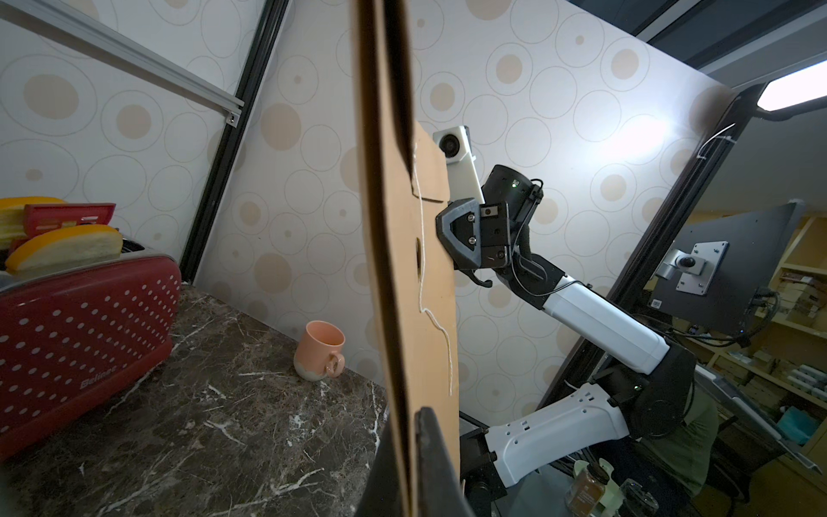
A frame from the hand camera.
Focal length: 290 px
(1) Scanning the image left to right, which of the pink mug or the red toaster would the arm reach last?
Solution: the pink mug
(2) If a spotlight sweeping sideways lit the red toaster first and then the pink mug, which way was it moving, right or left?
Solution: right
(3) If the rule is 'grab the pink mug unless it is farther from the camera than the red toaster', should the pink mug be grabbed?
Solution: no
